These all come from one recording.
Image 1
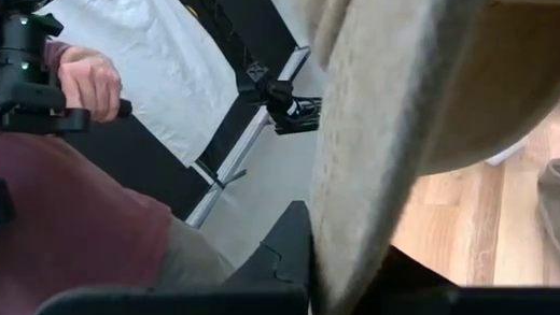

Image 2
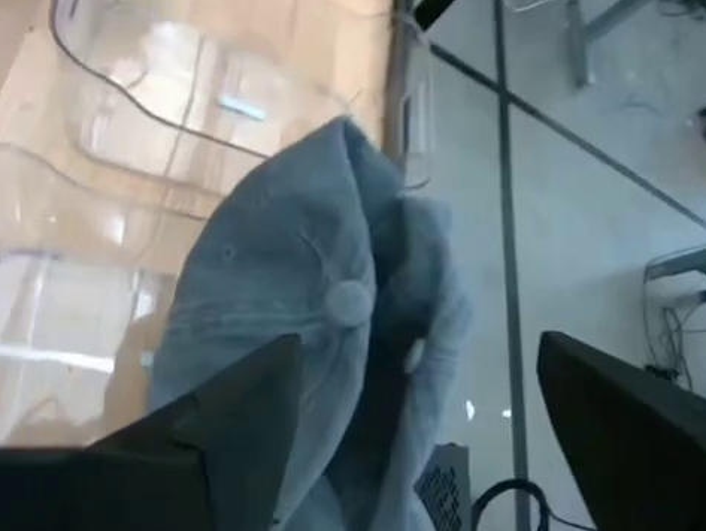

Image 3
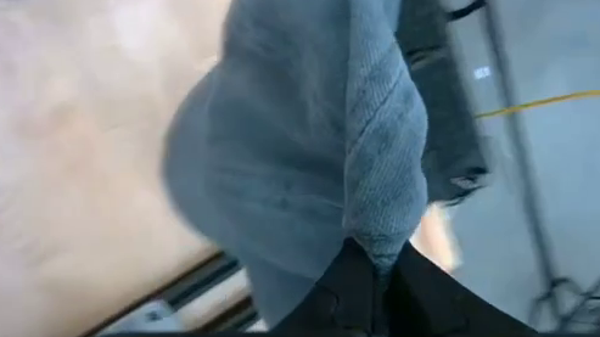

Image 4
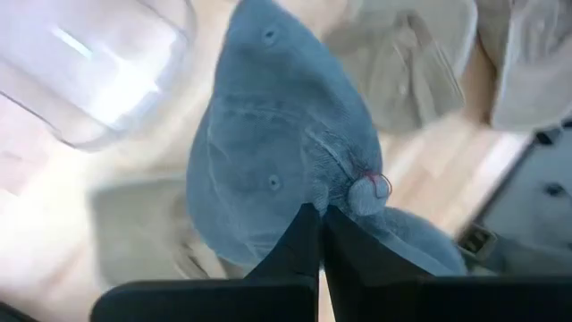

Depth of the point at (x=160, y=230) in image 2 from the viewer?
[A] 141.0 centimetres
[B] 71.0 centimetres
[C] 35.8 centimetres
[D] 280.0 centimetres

[C]

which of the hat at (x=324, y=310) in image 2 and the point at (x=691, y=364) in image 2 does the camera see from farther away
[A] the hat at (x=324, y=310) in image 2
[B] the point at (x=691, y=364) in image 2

[B]

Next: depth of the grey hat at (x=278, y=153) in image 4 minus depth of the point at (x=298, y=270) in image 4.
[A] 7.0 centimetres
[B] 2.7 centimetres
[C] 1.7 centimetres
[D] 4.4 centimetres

[A]

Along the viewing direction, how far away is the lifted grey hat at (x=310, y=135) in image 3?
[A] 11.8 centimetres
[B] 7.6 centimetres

[A]

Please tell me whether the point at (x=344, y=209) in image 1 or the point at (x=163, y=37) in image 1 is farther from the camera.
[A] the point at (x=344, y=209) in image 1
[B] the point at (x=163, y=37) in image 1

[B]

